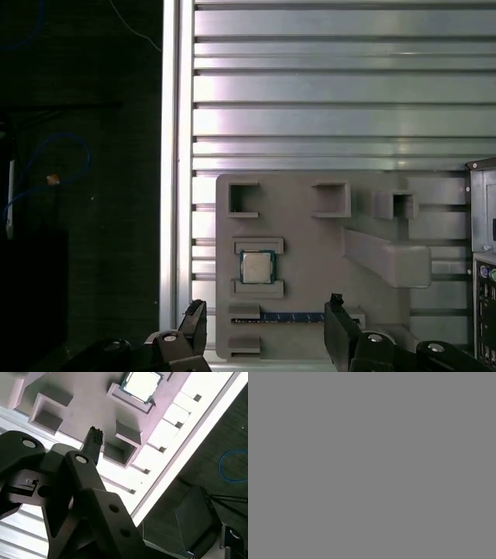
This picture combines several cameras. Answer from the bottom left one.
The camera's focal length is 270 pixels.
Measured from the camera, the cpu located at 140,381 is 12.0 inches away.
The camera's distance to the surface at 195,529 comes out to 5.4 inches.
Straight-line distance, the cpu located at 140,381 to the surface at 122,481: 5.8 inches.
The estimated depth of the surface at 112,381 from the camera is 12.5 inches.
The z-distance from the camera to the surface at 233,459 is 52.7 inches.
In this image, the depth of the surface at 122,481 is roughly 15.5 inches.
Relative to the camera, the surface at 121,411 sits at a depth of 13.2 inches.
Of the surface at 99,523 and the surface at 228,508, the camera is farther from the surface at 228,508.
